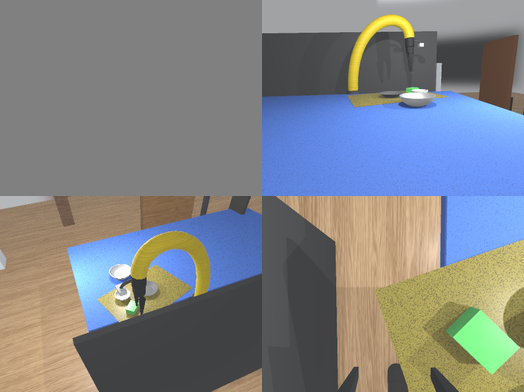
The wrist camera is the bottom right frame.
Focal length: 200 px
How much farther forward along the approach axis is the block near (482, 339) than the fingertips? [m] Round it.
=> 0.10 m
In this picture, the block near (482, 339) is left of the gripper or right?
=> right
